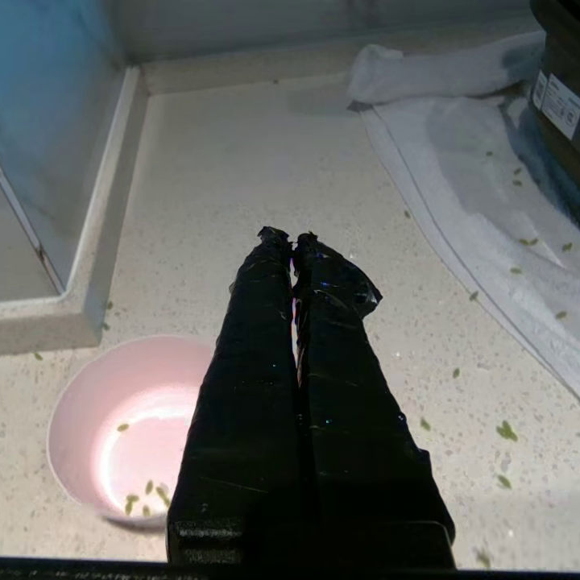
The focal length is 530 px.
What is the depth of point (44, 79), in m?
0.383
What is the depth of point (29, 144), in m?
0.345
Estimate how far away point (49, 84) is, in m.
0.393
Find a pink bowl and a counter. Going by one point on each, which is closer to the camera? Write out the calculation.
Pink bowl: pixel (116, 424), depth ≈ 35.2 cm
Counter: pixel (505, 430), depth ≈ 31.9 cm
Compare the depths: 31.9 < 35.2
Closer to the camera: counter
